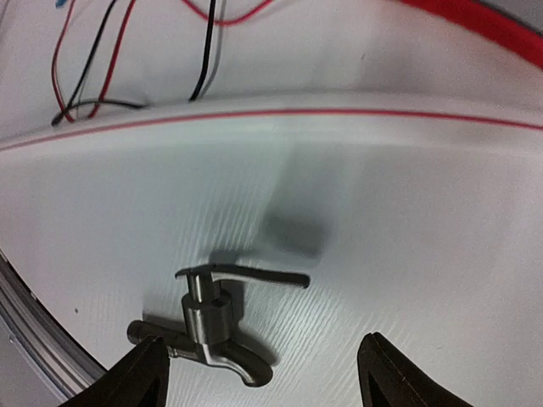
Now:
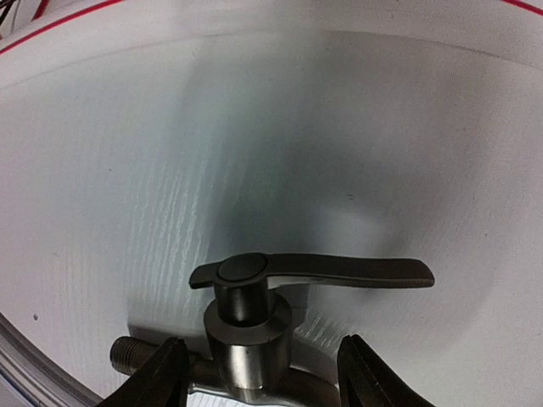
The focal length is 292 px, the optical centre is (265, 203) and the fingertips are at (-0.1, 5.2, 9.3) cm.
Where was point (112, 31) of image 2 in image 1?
[145, 138]
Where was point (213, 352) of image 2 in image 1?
[185, 323]
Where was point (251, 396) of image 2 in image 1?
[209, 356]
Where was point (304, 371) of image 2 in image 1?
[247, 349]
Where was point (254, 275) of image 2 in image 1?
[205, 271]
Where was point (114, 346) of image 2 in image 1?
[131, 324]
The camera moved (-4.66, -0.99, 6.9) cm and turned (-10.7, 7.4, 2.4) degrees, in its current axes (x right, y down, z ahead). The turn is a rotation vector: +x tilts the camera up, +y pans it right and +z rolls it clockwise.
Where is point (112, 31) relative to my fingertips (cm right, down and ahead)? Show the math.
In image 1: (145, 138)
Lens distortion: too large to triangulate
Estimated depth ≈ 9.2 cm
Right of the camera ≈ -6.2 cm
Down from the camera ≈ -6.9 cm
From the fingertips = (right, down, depth) − fingertips = (-6.2, -6.9, 9.2) − (-0.1, 5.2, 9.3) = (-6.1, -12.1, -0.1) cm
Would the fingertips close on that exact spot? no
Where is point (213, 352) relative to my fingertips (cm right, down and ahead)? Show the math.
In image 1: (185, 323)
Lens distortion: large, but it has little effect on this depth
With the camera's turn undone = (185, 323) rotated by (10.7, -7.4, -2.4) degrees = (153, 271)
Shift in y = 271 − 352 = -81 px
Pixels from centre = 271 − 203 = 68 px
Depth = (focal length × move down − pixels from centre × move ahead) ÷ shift = (292 × (-0.99) − 68 × 6.9) ÷ (-81) = (-289.08 − 469.2) ÷ (-81) = -758.28 ÷ (-81) = 9.4 cm
Right of the camera ≈ -1.8 cm
Down from the camera ≈ 5.3 cm
From the fingertips = (right, down, depth) − fingertips = (-1.8, 5.3, 9.4) − (-0.1, 5.2, 9.3) = (-1.7, 0.1, 0.1) cm
Would the fingertips close on that exact spot? yes
